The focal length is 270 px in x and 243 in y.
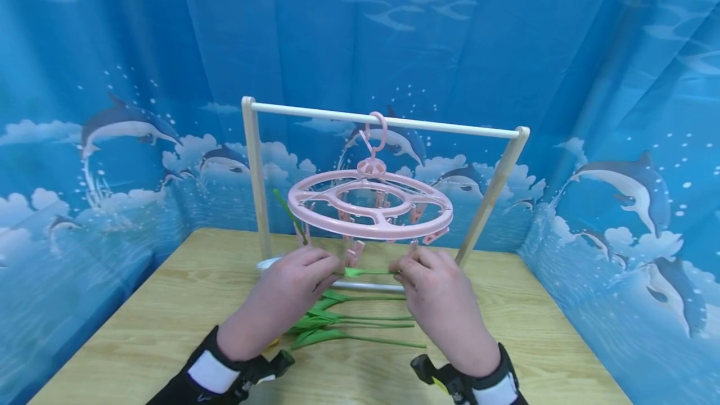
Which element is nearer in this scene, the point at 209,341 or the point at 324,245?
the point at 209,341

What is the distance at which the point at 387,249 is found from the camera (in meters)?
0.78

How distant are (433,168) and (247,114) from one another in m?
0.42

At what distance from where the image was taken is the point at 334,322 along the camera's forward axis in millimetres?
537

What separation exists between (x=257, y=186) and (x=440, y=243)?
1.854 feet

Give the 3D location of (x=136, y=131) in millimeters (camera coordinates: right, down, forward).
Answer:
(-444, -155, 527)

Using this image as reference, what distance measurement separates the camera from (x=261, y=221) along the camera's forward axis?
52.1 cm

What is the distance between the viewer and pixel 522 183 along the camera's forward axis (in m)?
0.66

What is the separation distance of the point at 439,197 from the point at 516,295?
0.43 meters

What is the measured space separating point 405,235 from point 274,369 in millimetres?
257

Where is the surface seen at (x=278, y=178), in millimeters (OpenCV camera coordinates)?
(-214, -69, 689)

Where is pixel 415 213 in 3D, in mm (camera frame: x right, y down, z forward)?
(120, 25, 589)

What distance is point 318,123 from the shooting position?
58.9 cm

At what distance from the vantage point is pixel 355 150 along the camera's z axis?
635 mm

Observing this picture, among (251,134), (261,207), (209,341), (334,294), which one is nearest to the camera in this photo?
(209,341)

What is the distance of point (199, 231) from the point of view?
2.556ft

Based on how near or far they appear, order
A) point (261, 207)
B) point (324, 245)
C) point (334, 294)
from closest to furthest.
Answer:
point (261, 207) < point (334, 294) < point (324, 245)

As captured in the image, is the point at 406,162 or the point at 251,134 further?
the point at 406,162

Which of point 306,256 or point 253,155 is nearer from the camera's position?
point 306,256

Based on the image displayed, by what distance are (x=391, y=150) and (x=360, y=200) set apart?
0.553 ft

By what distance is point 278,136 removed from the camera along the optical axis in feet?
2.04

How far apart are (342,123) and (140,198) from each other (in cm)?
48.6

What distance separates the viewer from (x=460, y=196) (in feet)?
2.27
